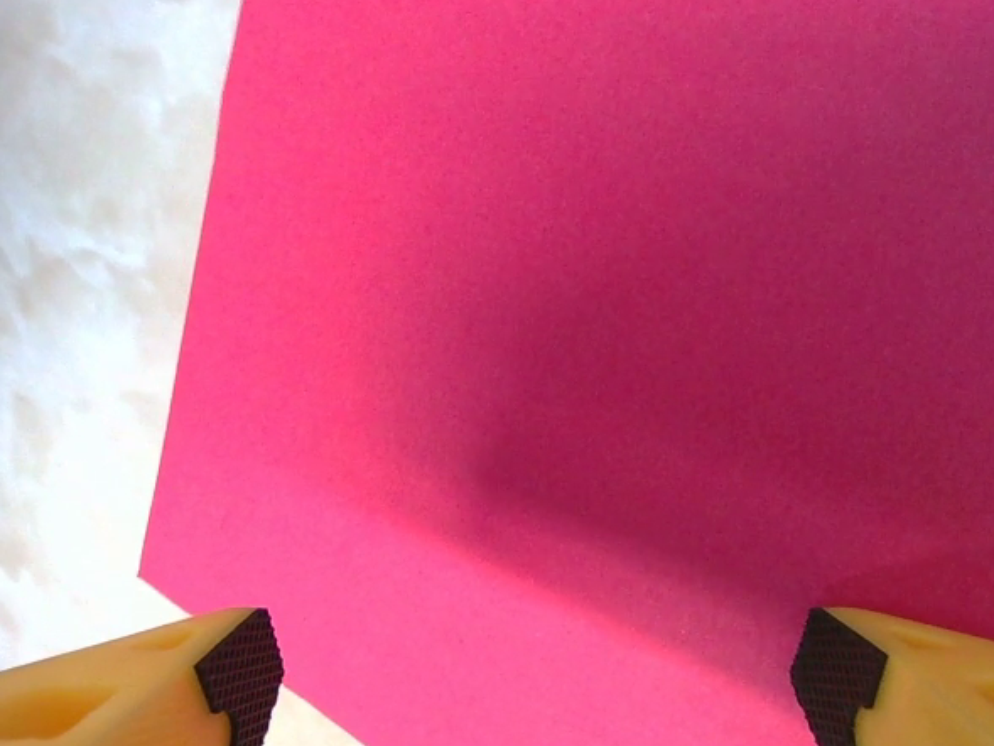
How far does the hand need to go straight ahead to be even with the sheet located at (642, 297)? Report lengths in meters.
Around 0.023 meters
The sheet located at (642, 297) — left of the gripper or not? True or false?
False
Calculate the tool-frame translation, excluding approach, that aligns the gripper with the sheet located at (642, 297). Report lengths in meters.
Right 0.014 meters, up 0.042 meters
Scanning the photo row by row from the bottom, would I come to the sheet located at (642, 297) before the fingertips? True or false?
False
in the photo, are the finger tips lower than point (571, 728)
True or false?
False
